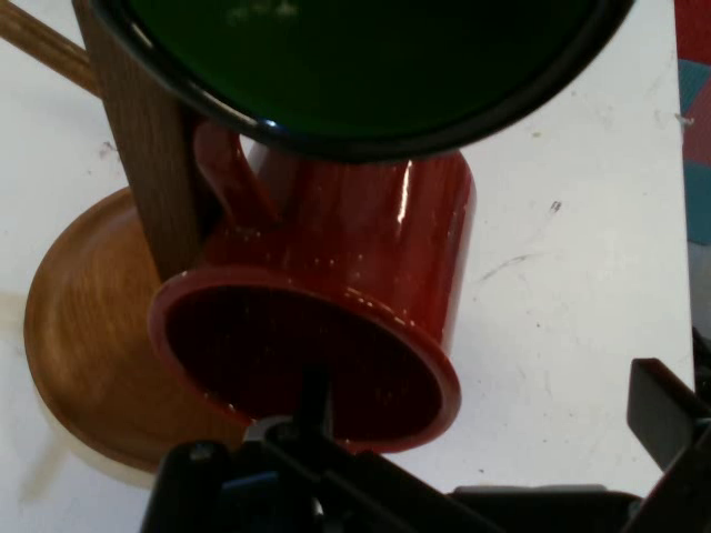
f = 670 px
Suppose the image is mirrored across its vertical midline. Is the handle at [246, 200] then right or left of centre? right
Relative to the handle, is steering to the right a move away from or toward it? away from
